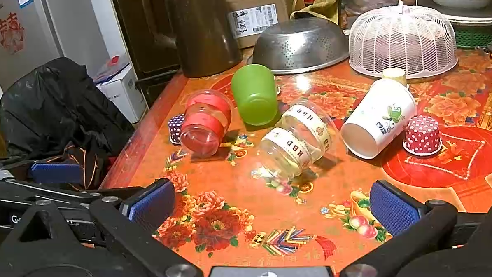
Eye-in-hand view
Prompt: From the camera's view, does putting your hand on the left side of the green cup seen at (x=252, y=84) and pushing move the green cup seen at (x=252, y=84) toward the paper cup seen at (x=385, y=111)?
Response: Yes

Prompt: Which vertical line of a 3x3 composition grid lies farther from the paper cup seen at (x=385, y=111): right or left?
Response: Left

